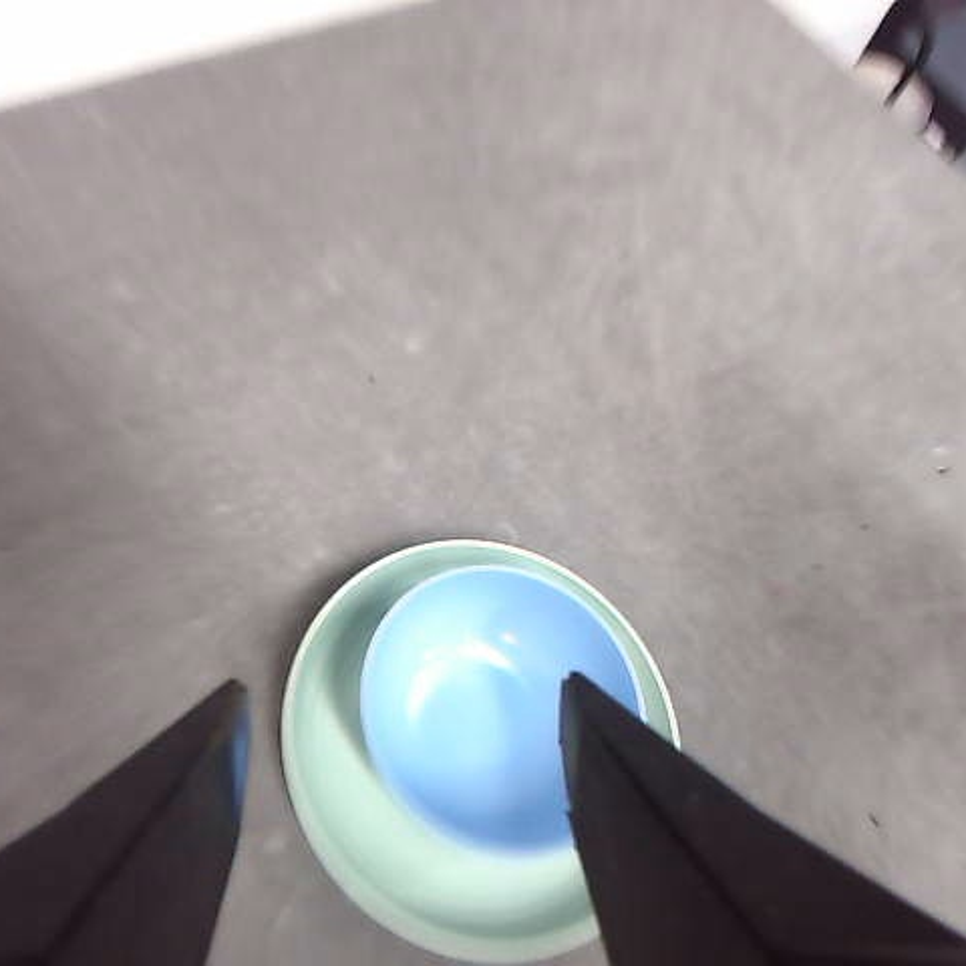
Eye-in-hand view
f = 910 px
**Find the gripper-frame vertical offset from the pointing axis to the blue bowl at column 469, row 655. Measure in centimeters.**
The gripper's vertical error to the blue bowl at column 469, row 655, expressed in its own frame, is 18.1 centimeters down.

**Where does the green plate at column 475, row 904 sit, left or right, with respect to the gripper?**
Right, that's it.

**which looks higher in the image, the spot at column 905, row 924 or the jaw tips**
In the image, the jaw tips appear higher than the spot at column 905, row 924.

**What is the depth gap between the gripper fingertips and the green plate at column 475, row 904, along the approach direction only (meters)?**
I'd say 0.224 meters.

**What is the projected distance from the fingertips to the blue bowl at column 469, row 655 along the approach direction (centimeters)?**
About 31.4 centimeters along the axis.

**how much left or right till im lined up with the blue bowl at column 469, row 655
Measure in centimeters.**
3.2 centimeters to the right.

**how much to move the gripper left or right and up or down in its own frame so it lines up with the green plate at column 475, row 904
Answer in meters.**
You'd move 0.031 meters to the right and 0.259 meters down.

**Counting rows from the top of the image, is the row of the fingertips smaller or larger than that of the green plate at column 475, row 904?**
The row number is smaller for the fingertips.

